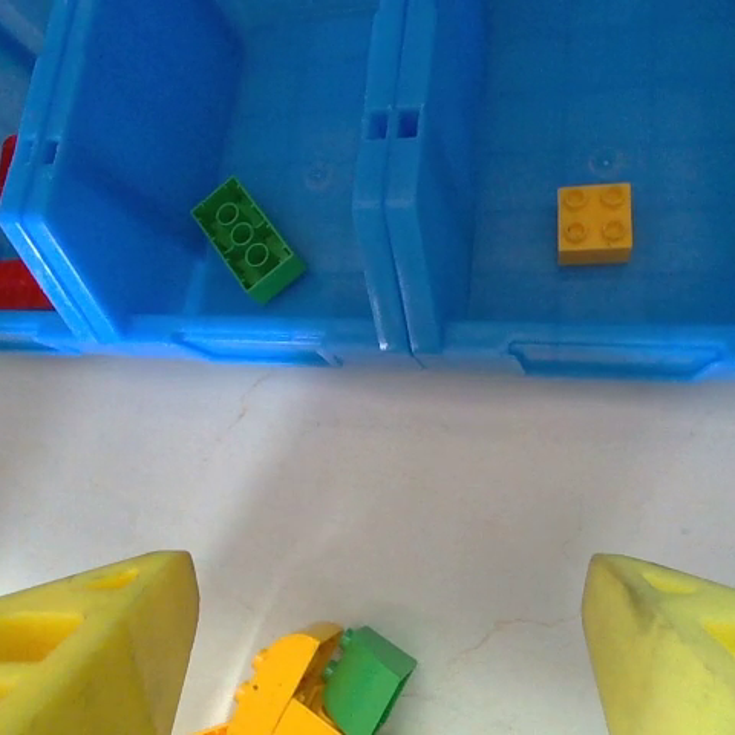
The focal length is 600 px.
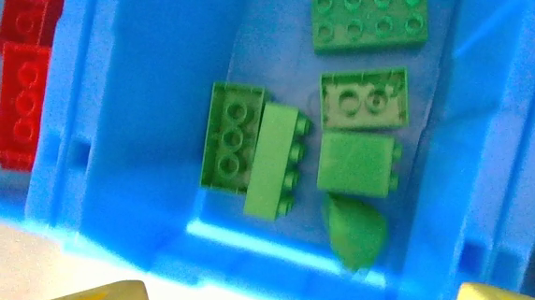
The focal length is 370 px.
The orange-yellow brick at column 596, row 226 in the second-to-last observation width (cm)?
Close to 3.2 cm.

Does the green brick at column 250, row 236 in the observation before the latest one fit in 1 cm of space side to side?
No

